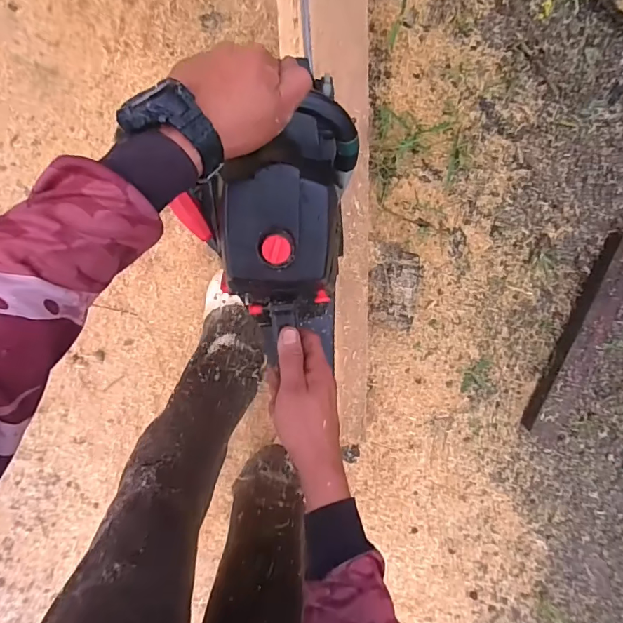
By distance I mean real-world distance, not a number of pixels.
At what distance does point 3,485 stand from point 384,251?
107.4 cm

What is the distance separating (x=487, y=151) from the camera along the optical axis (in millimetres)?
918

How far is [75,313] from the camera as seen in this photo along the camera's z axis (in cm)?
28.5

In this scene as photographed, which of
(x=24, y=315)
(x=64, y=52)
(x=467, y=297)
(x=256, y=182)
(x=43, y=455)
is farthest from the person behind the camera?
(x=43, y=455)

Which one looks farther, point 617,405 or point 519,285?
point 617,405

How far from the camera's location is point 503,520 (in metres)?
1.238

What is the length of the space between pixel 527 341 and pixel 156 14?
3.529 feet

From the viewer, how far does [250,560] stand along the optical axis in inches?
26.19

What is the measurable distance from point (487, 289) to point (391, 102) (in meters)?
0.479

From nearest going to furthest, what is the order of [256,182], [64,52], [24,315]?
[24,315] < [256,182] < [64,52]

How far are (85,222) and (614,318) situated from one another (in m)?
1.179

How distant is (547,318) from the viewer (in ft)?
3.499

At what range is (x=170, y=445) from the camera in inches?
23.06

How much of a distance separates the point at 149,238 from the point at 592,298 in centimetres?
102.3

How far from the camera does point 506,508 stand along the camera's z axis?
1.222 m

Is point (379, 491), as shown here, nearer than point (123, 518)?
No

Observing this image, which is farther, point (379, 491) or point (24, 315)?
point (379, 491)

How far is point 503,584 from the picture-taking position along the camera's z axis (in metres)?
1.314

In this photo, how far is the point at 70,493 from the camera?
1.148 metres

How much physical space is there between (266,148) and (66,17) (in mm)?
679

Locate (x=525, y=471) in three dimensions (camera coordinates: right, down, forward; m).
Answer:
(0.571, 0.416, 1.187)

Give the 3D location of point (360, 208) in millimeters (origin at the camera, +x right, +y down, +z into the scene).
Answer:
(93, -191, 788)

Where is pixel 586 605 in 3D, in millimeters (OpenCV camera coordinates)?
(817, 856, 1352)
